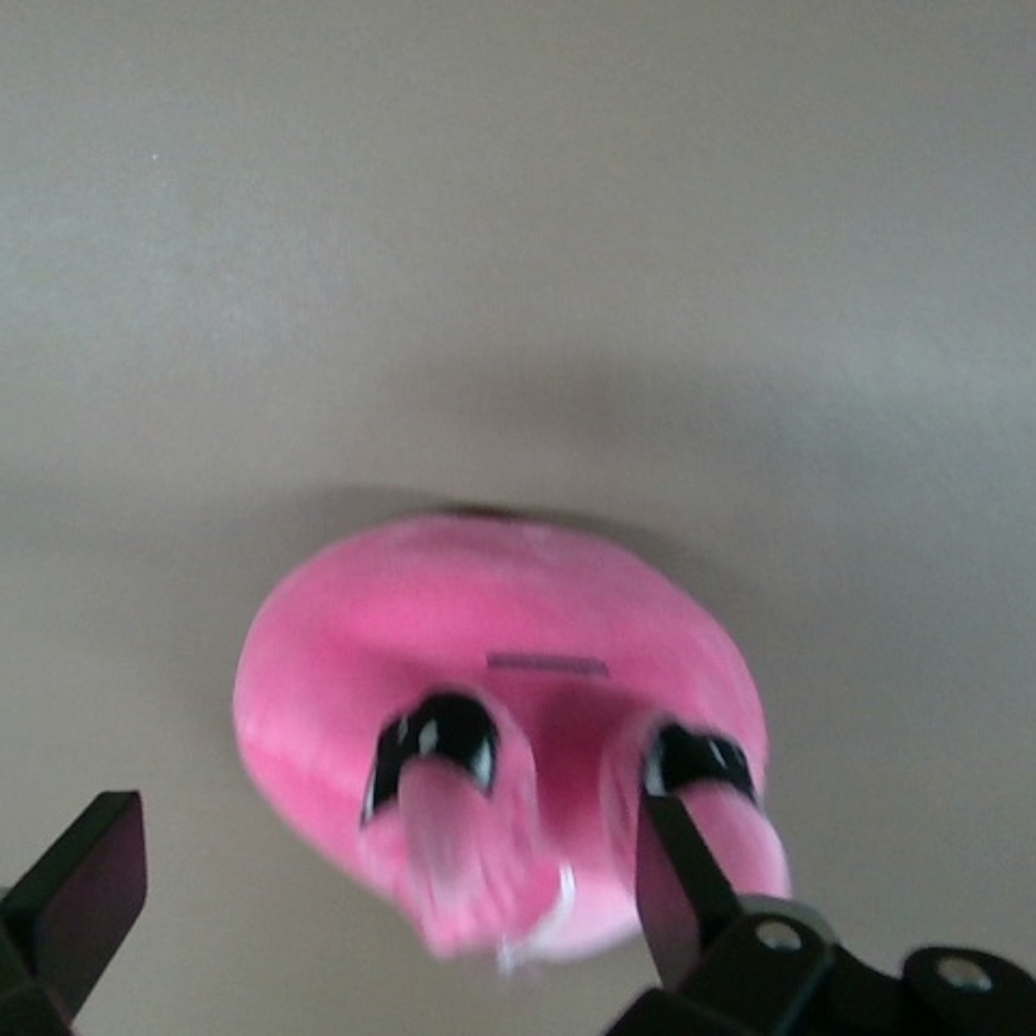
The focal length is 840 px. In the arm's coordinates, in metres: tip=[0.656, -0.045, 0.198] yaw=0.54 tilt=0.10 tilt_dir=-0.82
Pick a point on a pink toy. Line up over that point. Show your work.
Pink toy: at (501, 734)
Where the gripper would land: (397, 746)
Gap right in the picture ≈ 0.027 m
Gap up in the picture ≈ 0.002 m
Picture right, in the arm's axes = (cos(yaw), sin(yaw)) = (cos(0.54), sin(0.54)) = (0.858, 0.514)
Picture up, in the arm's axes = (-sin(yaw), cos(yaw)) = (-0.514, 0.858)
Move = gap right · picture right + gap up · picture up = 0.027 · (0.858, 0.514) + 0.002 · (-0.514, 0.858) = (0.022, 0.016) m
Goal = tip + move = (0.656, -0.045) + (0.022, 0.016) = (0.678, -0.029) m
Length of the move = √(0.022² + 0.016²) = 0.027 m
Lined up before moving (within 0.02 m)? 0.027 ≥ 0.02, so no
